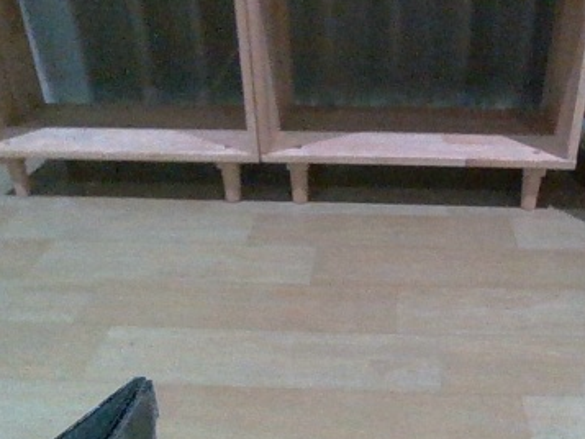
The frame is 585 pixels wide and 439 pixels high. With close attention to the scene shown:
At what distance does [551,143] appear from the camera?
4.236 ft

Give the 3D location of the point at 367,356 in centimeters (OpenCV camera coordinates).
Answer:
(10.6, 19.1, 89.7)

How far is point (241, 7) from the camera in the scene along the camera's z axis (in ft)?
3.74

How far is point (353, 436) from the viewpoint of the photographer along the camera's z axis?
771 millimetres

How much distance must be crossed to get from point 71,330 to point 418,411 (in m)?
0.52

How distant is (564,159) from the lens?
120.8 centimetres

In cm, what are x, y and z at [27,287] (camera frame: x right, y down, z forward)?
(-42.4, 11.1, 109.5)

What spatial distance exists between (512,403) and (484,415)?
0.144 feet

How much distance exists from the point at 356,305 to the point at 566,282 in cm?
34.7

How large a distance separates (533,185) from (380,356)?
1.782 ft

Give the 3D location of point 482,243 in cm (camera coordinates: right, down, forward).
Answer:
(33.8, 4.2, 113.2)

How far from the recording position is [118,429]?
0.288 feet

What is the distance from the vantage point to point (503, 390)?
32.29 inches

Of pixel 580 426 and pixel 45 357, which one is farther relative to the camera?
pixel 45 357

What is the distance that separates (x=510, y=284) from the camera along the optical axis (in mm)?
1023

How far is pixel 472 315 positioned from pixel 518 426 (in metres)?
0.23

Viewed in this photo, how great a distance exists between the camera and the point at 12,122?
1449 millimetres

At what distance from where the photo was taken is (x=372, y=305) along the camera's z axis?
99.9cm

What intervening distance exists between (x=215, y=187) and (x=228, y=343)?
494 mm
